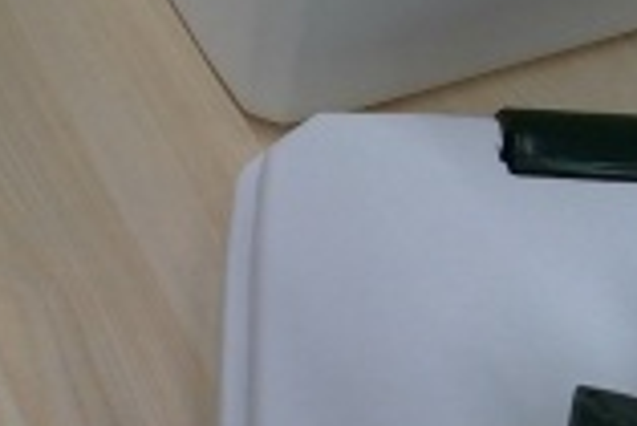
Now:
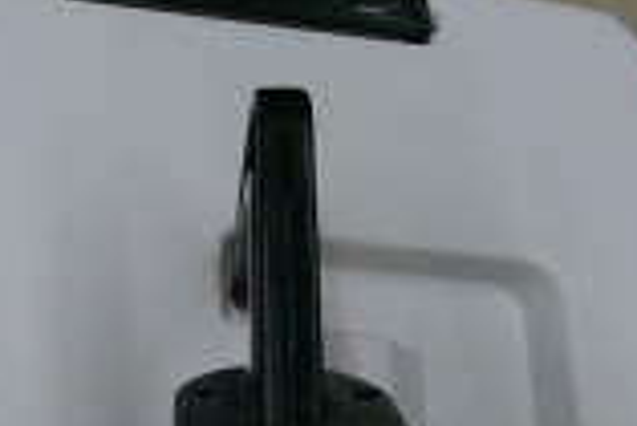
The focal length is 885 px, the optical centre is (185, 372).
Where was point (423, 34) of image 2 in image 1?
moved
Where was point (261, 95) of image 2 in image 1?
moved
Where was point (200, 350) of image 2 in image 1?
out of view
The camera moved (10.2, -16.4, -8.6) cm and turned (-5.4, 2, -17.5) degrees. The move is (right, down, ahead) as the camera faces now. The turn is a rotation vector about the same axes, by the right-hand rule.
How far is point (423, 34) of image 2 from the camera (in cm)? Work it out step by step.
Same point in image 1: it moved, so can't triangulate
Estimated depth ≈ 16.6 cm
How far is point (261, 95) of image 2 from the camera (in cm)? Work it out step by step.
Same point in image 1: it moved, so can't triangulate
Estimated depth ≈ 11.8 cm
